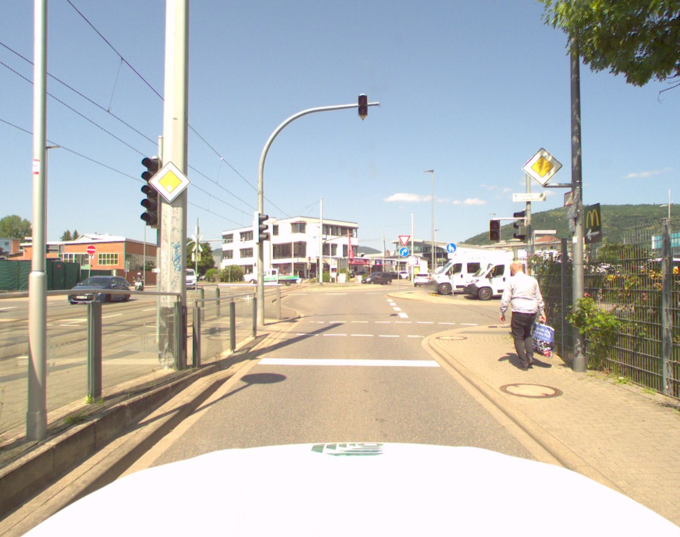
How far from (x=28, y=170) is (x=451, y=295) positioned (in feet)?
85.3

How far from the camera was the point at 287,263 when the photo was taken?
7981 centimetres

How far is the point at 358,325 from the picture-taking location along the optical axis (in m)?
13.1

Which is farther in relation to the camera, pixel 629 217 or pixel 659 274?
pixel 629 217

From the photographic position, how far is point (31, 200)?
10.5ft

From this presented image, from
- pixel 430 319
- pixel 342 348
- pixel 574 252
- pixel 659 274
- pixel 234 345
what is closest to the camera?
pixel 659 274

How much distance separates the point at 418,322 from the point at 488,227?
13.3 feet

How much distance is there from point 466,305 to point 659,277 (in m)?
16.8

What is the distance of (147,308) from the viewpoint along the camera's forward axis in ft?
56.5

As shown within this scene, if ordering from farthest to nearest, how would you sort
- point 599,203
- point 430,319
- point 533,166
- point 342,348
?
point 430,319, point 599,203, point 342,348, point 533,166

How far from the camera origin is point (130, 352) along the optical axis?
26.1 ft

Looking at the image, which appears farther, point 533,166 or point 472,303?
point 472,303

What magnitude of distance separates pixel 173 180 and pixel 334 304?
16.7 m

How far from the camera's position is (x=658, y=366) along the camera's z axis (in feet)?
21.3

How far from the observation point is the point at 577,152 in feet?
21.8

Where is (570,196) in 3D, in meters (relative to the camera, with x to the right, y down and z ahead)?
(3.47, -1.07, 6.67)

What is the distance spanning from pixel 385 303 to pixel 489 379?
16799 mm

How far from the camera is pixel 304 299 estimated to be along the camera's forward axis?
26114 millimetres

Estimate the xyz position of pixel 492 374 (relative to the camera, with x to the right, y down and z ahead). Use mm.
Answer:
(2267, 1560, 6571)

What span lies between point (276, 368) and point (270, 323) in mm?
6306

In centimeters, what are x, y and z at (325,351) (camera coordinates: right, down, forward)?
(-29, 164, 892)

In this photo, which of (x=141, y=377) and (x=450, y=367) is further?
(x=450, y=367)

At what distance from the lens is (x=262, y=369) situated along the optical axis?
278 inches
